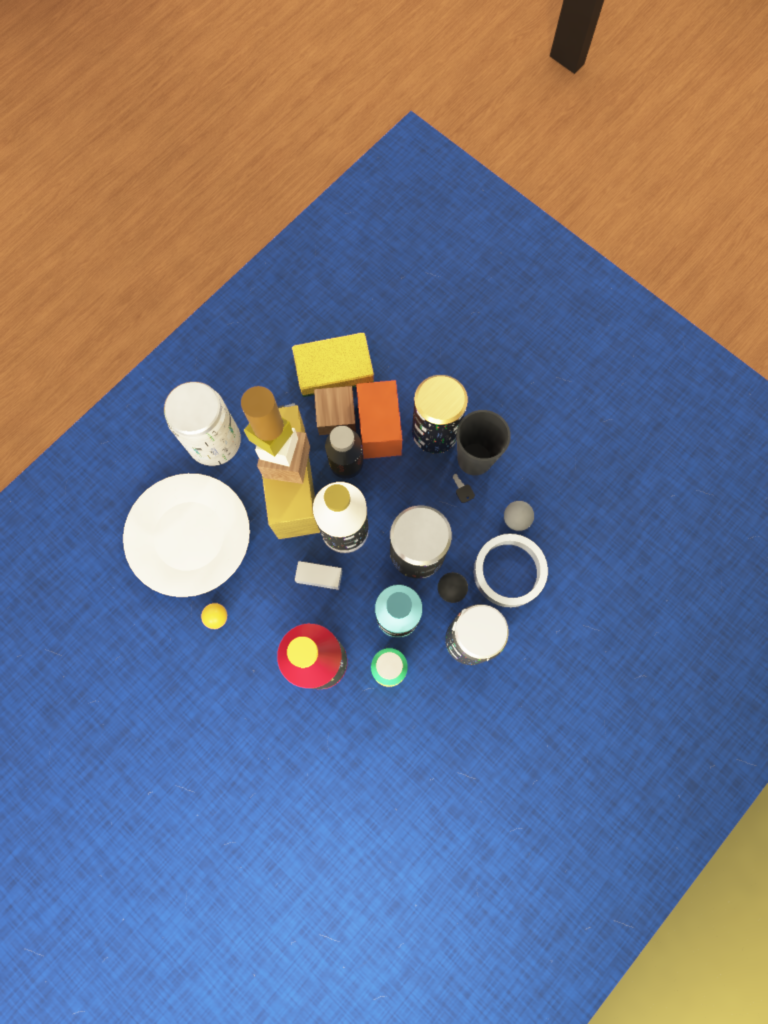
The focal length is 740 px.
> Measured from the camera, is the cup at (481, 441) farther than the bottle at (398, 610)? Return JSON.
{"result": true}
> How far is the can at (438, 413) from where the picture was taken, in millimeters? Return JSON.
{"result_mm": 918}
> What's the distance from my viewpoint to the sponge at (333, 363), in millimeters? Return JSON.
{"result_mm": 1035}
> Need to know the nearer one: the spot at (268, 17) or the spot at (431, 465). Return JSON.
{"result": "spot at (431, 465)"}
> Would you say the spot at (1, 32) lies more than 3000 millimetres from where the camera is? Return JSON.
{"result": false}
